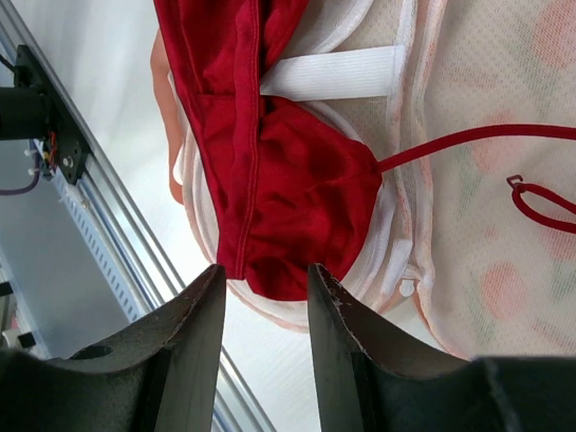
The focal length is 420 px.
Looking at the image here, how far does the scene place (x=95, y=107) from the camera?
0.440 metres

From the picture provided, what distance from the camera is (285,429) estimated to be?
13.27 inches

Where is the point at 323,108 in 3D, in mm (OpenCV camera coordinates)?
(19, -58, 222)

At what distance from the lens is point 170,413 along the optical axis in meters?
0.069

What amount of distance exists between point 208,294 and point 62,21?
47.5 centimetres

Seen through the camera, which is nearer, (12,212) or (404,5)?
(404,5)

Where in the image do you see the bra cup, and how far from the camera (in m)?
[286,187], 0.222 m

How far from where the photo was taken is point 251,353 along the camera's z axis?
1.139 ft

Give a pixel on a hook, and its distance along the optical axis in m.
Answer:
(515, 183), 0.188 m

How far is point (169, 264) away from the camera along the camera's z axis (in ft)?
1.322

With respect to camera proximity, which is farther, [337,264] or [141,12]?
[141,12]

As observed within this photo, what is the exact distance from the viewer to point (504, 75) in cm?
18.2

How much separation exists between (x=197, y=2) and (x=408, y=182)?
0.515 ft

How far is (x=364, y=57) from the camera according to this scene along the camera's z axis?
0.668 feet

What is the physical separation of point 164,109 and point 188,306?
0.890 feet

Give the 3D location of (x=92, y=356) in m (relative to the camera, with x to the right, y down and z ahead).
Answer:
(-0.033, 0.024, 0.068)

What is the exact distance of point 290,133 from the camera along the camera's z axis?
210 millimetres

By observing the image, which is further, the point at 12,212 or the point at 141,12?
the point at 12,212
